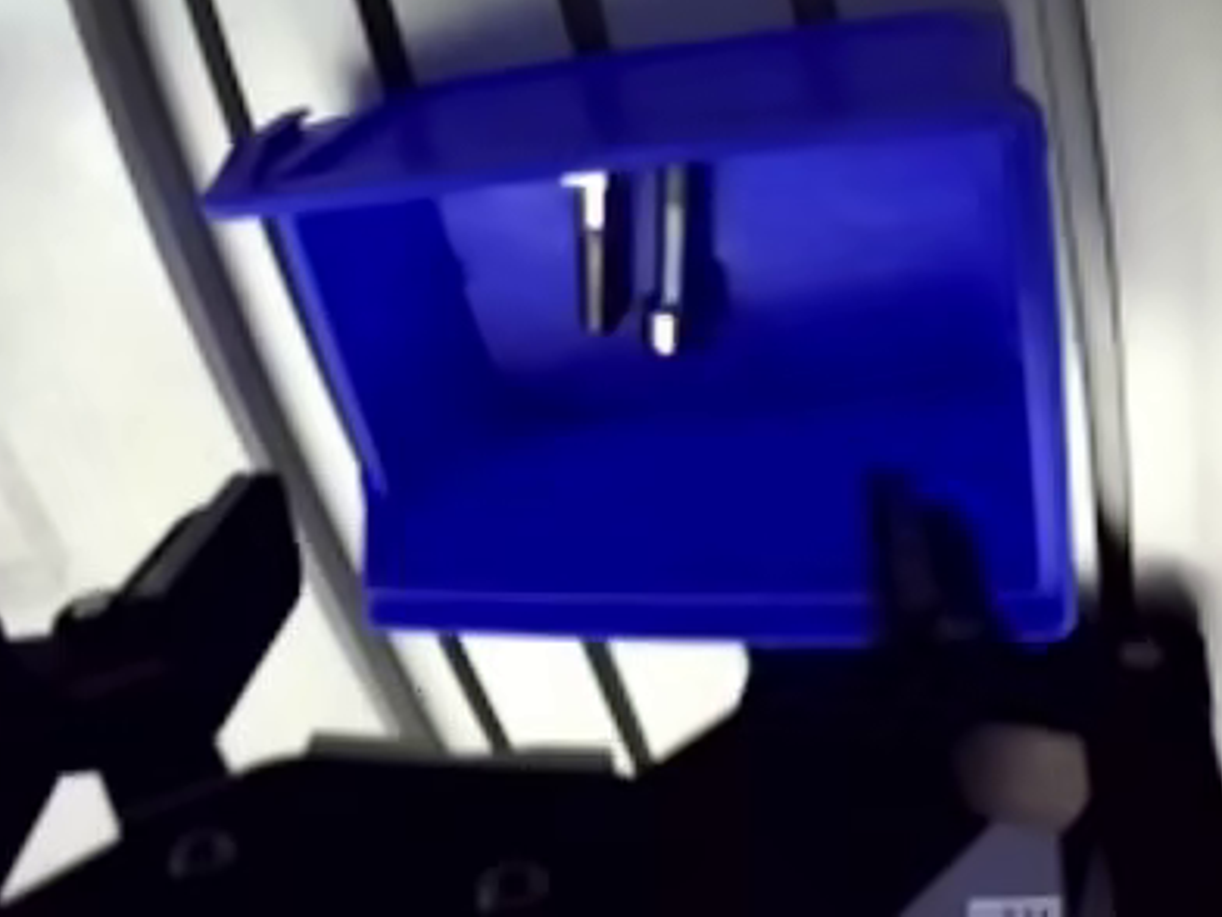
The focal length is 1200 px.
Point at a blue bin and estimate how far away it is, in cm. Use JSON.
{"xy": [618, 488], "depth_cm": 26.8}
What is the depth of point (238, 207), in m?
0.20
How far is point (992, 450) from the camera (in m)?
0.25
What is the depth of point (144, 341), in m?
0.30
